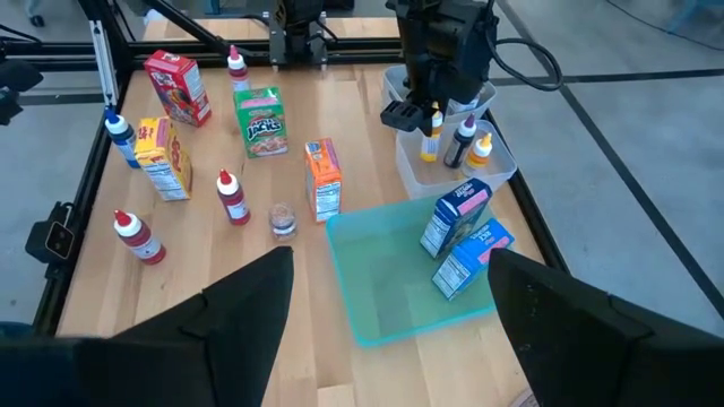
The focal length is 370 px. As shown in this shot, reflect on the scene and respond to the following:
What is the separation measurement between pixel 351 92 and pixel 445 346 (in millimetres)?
536

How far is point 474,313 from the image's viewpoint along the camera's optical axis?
501 mm

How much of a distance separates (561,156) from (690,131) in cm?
89.5

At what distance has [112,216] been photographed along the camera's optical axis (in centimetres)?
57.9

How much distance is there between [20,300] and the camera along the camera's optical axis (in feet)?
4.251

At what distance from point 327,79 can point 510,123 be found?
1.508m

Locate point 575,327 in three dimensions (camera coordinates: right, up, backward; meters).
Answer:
(0.042, -0.024, -0.071)

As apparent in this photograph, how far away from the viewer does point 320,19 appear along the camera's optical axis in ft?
2.751

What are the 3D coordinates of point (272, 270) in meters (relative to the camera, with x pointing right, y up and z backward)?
(-0.021, -0.017, -0.087)

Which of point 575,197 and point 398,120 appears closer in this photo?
point 398,120

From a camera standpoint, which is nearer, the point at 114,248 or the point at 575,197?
the point at 114,248

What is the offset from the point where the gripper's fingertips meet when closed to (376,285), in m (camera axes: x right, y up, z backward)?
(0.013, -0.107, -0.440)

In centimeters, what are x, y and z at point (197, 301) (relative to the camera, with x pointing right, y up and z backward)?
(-3.2, -2.0, -7.1)

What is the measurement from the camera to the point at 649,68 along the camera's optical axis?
7.986 ft

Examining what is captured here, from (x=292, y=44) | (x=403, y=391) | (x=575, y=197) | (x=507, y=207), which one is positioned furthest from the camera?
(x=575, y=197)

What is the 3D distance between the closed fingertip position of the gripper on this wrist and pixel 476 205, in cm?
41.5

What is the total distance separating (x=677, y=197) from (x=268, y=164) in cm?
207.6

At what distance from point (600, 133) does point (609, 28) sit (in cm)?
123.1

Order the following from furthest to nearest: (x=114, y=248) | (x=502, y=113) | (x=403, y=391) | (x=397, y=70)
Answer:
(x=502, y=113), (x=397, y=70), (x=114, y=248), (x=403, y=391)

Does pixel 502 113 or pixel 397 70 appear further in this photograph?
pixel 502 113

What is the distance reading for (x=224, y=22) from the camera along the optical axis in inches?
35.14

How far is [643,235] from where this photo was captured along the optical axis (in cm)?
165.5

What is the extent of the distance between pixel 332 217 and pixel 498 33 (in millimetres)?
2523

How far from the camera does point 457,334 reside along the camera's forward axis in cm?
52.0

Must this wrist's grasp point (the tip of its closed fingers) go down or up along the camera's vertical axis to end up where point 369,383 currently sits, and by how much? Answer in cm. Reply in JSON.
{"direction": "down", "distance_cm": 21.8}

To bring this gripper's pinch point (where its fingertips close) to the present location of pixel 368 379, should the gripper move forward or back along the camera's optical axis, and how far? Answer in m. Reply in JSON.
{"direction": "forward", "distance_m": 0.368}

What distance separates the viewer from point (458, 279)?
488mm
